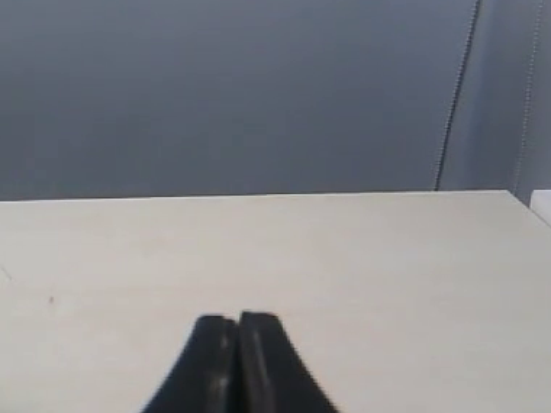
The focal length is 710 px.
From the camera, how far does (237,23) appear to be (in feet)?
2.656

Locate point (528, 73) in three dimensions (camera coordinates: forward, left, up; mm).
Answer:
(924, -321, 170)

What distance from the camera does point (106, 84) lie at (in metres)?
0.805

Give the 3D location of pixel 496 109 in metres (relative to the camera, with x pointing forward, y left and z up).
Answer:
(0.936, -0.285, 0.126)

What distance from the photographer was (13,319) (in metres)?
0.500

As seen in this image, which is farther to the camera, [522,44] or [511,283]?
[522,44]

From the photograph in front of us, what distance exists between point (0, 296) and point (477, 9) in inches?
25.29

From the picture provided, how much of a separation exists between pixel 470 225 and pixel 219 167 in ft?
1.097

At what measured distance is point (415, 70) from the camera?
0.882 m

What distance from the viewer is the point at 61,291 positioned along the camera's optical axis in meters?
0.533

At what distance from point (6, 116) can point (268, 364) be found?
77.1 centimetres

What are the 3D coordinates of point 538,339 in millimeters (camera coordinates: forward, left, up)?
(506, -179, -91)

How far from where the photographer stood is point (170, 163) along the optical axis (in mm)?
861

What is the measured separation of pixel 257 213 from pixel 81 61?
290 mm

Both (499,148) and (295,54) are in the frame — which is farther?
(499,148)

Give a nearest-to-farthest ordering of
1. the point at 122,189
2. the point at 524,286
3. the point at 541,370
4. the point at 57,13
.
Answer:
the point at 541,370, the point at 524,286, the point at 57,13, the point at 122,189

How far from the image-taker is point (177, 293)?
0.538 m

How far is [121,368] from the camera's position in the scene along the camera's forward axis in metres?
0.457

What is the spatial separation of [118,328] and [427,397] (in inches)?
8.21

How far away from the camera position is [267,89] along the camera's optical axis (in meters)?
0.847

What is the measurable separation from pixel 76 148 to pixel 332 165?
0.318m

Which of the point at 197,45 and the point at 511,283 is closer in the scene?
the point at 511,283

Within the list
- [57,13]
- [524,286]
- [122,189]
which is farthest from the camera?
[122,189]
